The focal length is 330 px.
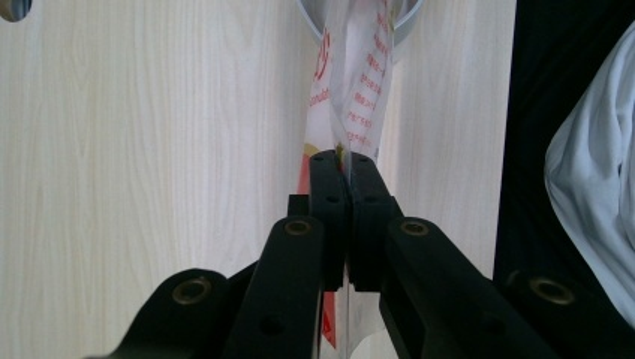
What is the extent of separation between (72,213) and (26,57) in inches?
7.01

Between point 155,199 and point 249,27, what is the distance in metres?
0.201

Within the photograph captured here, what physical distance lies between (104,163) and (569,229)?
49.4cm

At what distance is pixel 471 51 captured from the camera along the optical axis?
28.8 cm

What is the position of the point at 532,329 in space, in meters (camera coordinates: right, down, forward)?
(0.032, 0.023, 0.048)

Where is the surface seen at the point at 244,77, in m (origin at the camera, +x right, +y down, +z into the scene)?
(-0.072, -0.101, 0.320)

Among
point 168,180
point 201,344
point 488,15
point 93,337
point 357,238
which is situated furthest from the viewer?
point 93,337

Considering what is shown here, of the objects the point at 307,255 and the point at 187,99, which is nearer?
the point at 307,255

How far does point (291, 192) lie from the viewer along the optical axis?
32.0 cm

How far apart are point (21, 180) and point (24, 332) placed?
17.8cm

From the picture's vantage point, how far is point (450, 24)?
289mm

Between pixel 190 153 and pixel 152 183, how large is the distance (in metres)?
0.055

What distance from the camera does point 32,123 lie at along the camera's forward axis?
0.359 m

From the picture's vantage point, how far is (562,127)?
1.100ft

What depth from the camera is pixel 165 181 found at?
0.339m

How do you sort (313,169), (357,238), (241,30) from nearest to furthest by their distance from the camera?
(357,238) → (313,169) → (241,30)

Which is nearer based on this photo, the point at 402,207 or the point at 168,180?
the point at 402,207

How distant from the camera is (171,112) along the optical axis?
334mm

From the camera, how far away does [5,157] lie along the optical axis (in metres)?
0.366

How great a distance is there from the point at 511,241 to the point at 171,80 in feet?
1.330

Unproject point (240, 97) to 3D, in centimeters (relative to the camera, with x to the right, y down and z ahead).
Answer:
(-7.6, -8.1, 32.2)

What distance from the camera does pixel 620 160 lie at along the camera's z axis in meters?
0.283

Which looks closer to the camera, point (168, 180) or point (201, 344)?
point (201, 344)
